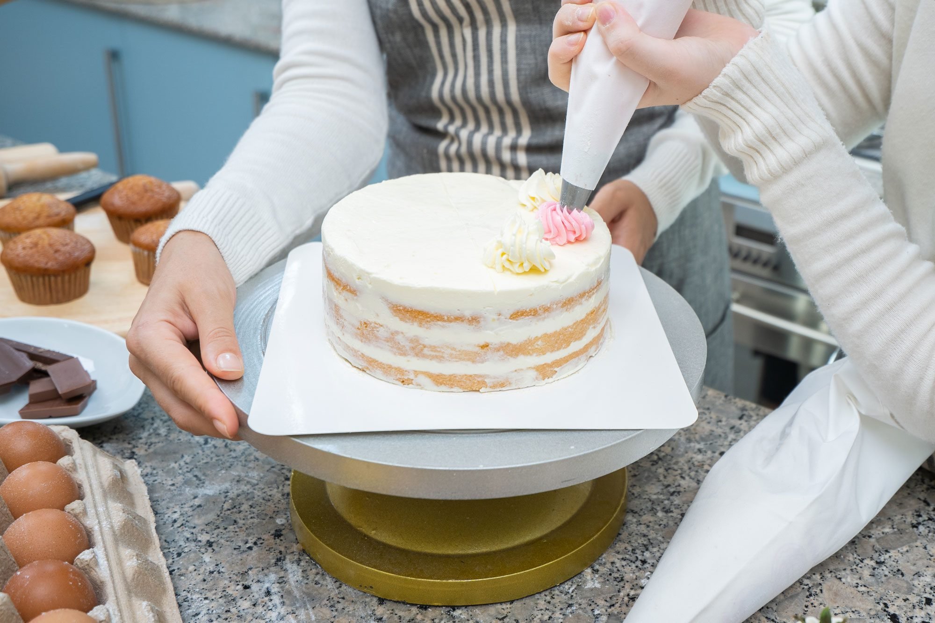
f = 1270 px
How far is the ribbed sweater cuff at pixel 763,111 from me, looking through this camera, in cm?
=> 70.9
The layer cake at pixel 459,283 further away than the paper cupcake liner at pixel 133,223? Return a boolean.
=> False
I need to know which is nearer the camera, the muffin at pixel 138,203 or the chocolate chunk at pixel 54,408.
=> chocolate chunk
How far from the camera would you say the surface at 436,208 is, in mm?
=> 789
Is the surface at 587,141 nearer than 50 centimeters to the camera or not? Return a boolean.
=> False
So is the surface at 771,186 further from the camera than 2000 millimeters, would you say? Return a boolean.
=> False
